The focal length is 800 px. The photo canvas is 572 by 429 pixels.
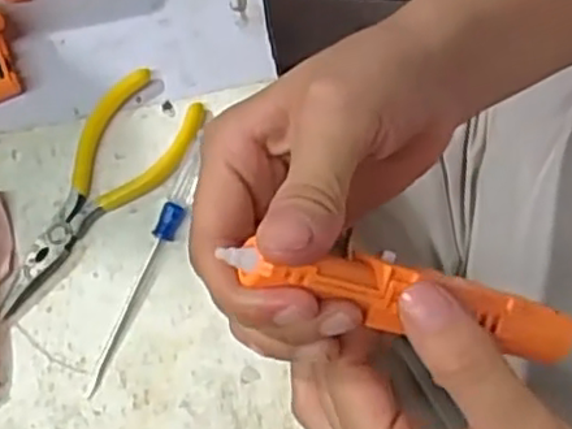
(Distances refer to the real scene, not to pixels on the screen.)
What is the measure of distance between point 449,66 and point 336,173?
69 mm

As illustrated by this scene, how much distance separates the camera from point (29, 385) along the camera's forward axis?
35.4 cm

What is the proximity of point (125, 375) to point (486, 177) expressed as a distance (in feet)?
0.734

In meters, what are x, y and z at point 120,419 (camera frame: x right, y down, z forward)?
(-0.071, 0.088, 0.347)

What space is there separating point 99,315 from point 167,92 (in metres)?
0.110

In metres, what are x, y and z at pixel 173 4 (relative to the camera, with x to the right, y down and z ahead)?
(-0.056, -0.104, 0.398)

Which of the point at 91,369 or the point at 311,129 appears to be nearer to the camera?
the point at 311,129

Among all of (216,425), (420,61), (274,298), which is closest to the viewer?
(274,298)

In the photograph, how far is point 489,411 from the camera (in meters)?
0.225

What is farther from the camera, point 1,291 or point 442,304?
point 1,291

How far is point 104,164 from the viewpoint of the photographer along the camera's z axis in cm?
37.8

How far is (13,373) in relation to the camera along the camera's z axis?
35.6 centimetres

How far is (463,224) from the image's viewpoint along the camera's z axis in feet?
1.502

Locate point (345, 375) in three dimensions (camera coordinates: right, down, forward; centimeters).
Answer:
(1.8, 4.9, 24.8)

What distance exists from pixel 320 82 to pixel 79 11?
8.45 inches

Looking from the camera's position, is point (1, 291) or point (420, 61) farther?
point (1, 291)

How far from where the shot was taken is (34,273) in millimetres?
359

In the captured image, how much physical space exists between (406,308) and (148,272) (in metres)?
0.159

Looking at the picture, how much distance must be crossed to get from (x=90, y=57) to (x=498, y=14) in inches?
7.96

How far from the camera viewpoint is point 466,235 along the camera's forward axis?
457mm

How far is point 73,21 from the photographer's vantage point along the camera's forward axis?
0.399 m

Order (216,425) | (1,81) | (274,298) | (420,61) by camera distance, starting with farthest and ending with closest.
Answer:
(1,81) > (216,425) > (420,61) > (274,298)

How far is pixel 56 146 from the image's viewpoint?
0.383 meters
